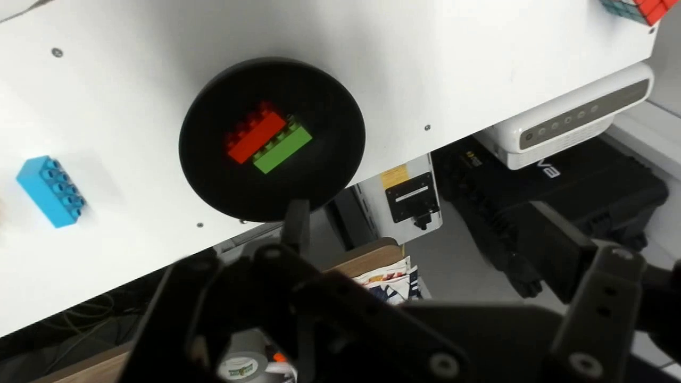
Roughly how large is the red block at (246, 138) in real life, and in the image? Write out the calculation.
Physical span ≈ 6.3 cm
Edges: (228, 155), (275, 113)
Span in pixels = √((275 - 228)² + (155 - 113)²) = 63 px
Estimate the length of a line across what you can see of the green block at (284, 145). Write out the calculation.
Physical span ≈ 6.2 cm
Edges: (258, 167), (304, 130)
Span in pixels = √((304 - 258)² + (167 - 130)²) = 59 px
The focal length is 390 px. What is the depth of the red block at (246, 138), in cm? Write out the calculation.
Distance from the camera = focal length · physical span / span in pixels = 390 · 6.3 / 63 = 39.0 cm
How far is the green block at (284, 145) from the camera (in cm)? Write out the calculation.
Distance from the camera = focal length · physical span / span in pixels = 390 · 6.2 / 59 = 41.0 cm
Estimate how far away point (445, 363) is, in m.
0.068
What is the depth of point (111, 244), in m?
0.455
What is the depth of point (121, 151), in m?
0.388
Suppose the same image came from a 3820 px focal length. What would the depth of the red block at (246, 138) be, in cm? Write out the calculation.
Distance from the camera = focal length · physical span / span in pixels = 3820 · 6.3 / 63 = 382.0 cm
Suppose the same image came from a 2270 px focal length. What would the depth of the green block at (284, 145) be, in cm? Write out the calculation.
Distance from the camera = focal length · physical span / span in pixels = 2270 · 6.2 / 59 = 238.5 cm
